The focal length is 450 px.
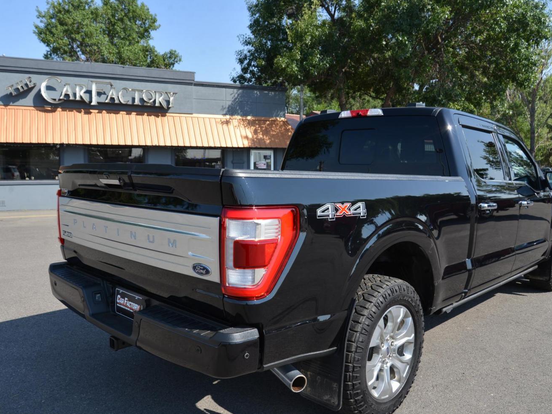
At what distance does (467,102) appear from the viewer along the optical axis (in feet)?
63.1

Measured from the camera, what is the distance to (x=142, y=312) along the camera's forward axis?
2.40 meters

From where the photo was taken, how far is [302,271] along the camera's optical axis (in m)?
2.21

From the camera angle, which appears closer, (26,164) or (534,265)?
(534,265)

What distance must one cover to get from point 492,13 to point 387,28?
13.5 feet

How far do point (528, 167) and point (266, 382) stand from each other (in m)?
3.66

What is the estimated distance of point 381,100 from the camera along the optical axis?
78.7 ft

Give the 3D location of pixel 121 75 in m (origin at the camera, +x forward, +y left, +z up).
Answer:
(17.33, 5.88, 4.99)

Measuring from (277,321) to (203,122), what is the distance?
17192mm

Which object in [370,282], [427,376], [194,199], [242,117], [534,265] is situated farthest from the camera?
[242,117]

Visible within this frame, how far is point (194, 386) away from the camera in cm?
320

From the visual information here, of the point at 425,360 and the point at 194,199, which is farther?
the point at 425,360

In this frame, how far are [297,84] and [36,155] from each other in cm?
1059

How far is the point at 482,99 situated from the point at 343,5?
722 centimetres

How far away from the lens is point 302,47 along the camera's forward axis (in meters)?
18.0

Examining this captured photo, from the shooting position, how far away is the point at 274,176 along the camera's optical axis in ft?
7.07

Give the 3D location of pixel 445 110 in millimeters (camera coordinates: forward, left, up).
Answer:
(3707, -1395, 795)

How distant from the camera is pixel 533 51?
18.0 metres

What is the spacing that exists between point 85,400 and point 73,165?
5.31ft

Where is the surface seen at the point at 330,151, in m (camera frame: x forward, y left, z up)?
(4.20, -0.51, 0.51)

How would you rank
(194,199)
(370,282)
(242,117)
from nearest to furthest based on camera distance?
(194,199), (370,282), (242,117)

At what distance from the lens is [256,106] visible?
64.9ft

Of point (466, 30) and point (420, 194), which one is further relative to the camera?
point (466, 30)
